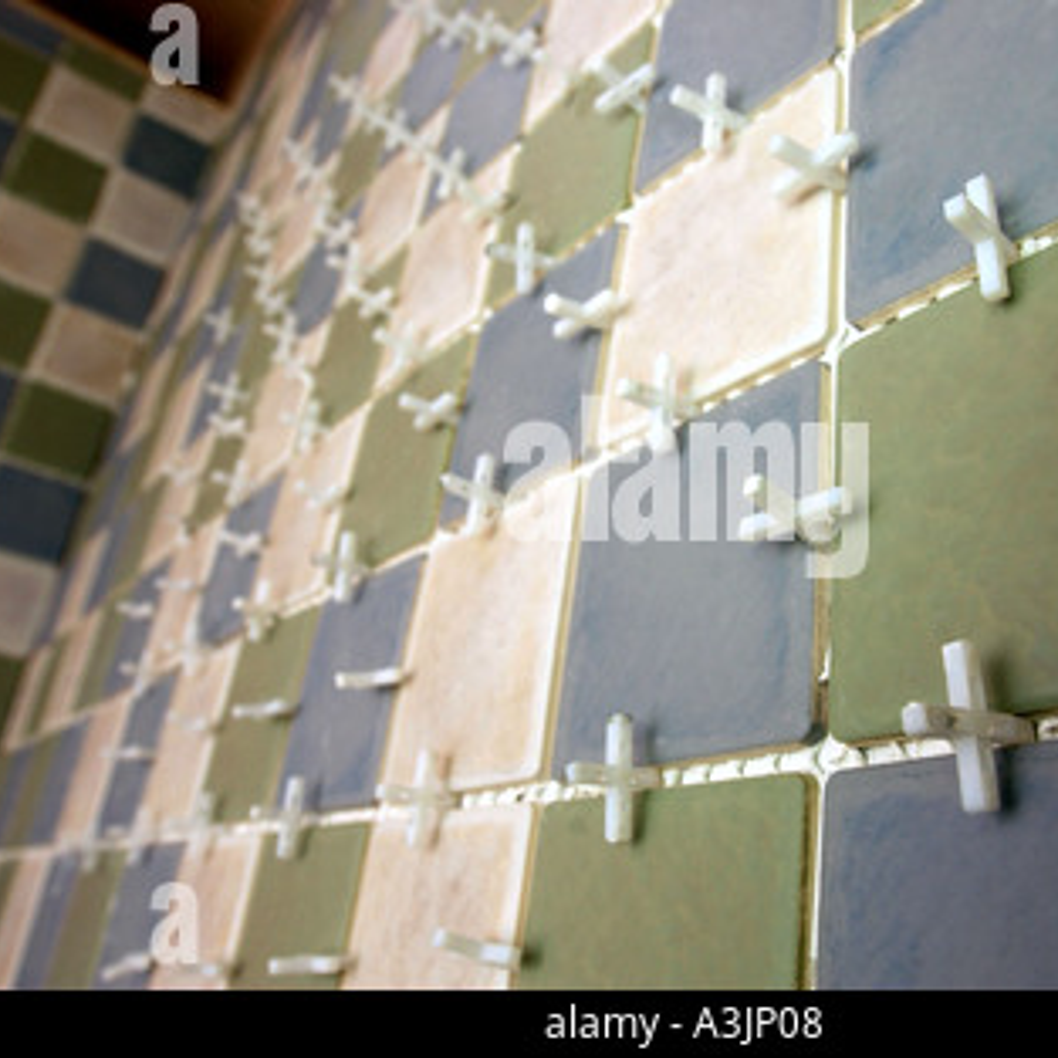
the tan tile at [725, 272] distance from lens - 36.7 cm
